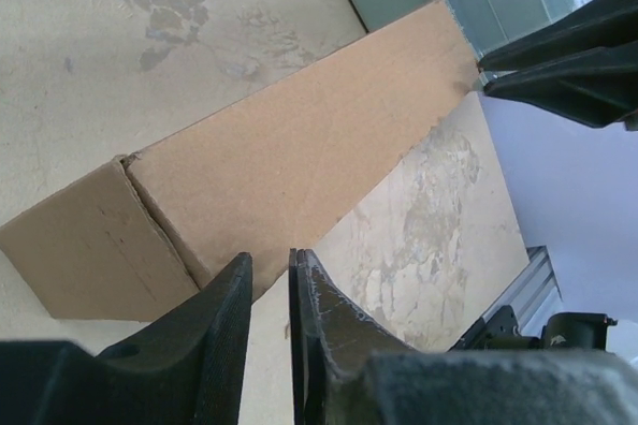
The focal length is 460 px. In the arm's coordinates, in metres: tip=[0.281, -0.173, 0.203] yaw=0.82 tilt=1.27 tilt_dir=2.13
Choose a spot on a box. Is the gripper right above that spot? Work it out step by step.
Box: at (247, 184)
Where the gripper would land: (85, 296)
Error right in the image ~ -0.006 m (as if seen from straight overhead; perspective puts the point's pixel right of the landing spot)
Error up in the image ~ 0.024 m
Image right, in the arm's axes = (cos(yaw), sin(yaw)) = (cos(0.82), sin(0.82)) = (0.682, 0.731)
Image up, in the arm's axes = (-sin(yaw), cos(yaw)) = (-0.731, 0.682)
Move = error right * image right + error up * image up = -0.006 * (0.682, 0.731) + 0.024 * (-0.731, 0.682) = (-0.022, 0.012) m
New position = tip + move = (0.281, -0.173) + (-0.022, 0.012) = (0.259, -0.161) m
Distance to move = sqrt((-0.022)**2 + 0.012**2) = 0.025 m
Lined up (within 0.02 m)? 0.025 >= 0.02, so no
